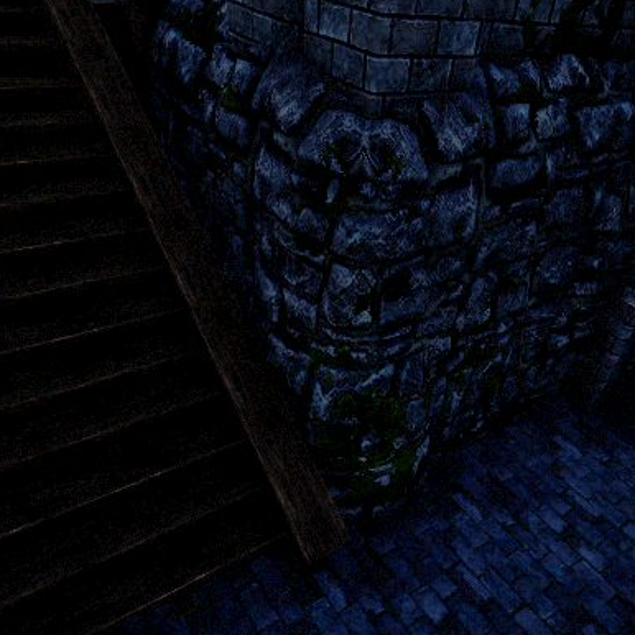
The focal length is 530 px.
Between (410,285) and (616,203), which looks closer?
(410,285)

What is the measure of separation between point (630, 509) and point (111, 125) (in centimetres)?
578

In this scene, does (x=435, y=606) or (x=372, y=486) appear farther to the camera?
(x=372, y=486)

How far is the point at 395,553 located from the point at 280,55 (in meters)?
3.83

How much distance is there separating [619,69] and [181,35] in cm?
368

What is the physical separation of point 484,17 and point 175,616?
4.44m

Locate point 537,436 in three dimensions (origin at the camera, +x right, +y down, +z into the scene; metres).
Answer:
(2.38, 1.30, 5.34)

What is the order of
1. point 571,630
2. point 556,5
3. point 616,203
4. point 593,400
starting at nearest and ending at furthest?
point 571,630
point 556,5
point 616,203
point 593,400

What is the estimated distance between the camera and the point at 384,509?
4.38 metres

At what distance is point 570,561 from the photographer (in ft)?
13.4

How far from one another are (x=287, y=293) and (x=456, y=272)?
4.12ft

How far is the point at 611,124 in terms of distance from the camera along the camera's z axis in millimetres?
4330

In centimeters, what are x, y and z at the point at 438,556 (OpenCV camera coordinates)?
(102, 202, 411)

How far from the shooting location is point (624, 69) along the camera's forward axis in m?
4.46

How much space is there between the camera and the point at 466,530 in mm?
4334

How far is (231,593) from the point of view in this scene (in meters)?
3.84

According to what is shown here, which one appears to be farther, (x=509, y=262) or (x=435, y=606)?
(x=509, y=262)

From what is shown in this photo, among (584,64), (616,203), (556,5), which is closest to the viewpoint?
(556,5)

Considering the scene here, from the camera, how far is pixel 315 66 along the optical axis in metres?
3.59

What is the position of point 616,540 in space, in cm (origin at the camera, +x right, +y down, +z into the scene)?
(270, 201, 426)

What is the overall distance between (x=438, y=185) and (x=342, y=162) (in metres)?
0.63

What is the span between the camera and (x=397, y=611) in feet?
12.2

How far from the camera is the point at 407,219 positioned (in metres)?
3.40
